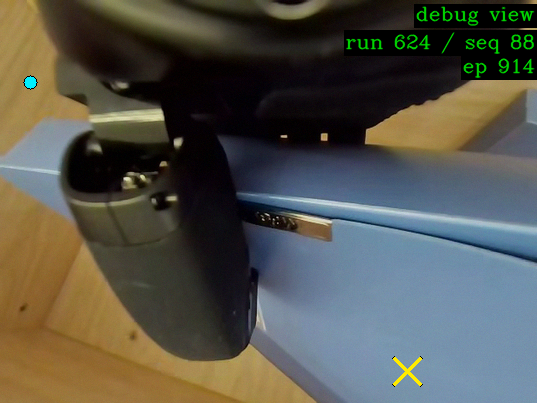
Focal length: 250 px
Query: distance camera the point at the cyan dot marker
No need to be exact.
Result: 26 centimeters
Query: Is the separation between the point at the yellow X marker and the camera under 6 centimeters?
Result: No
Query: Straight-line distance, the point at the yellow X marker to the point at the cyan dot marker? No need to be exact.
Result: 40 centimeters
